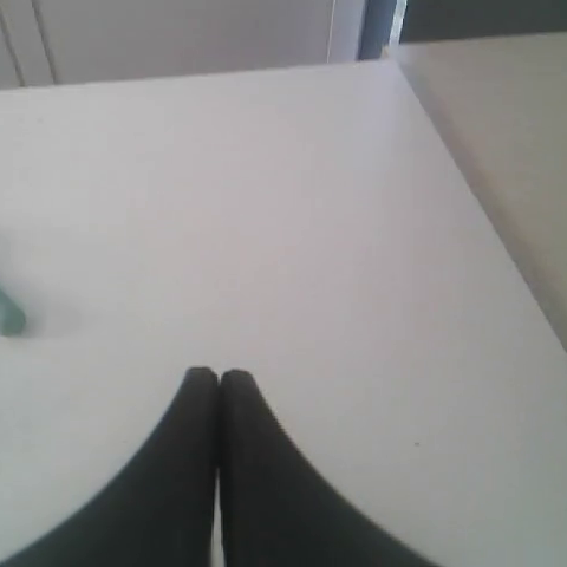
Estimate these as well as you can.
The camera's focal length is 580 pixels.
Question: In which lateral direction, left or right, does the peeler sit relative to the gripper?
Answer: Left.

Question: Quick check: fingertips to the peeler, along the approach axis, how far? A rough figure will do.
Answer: 30 centimetres.

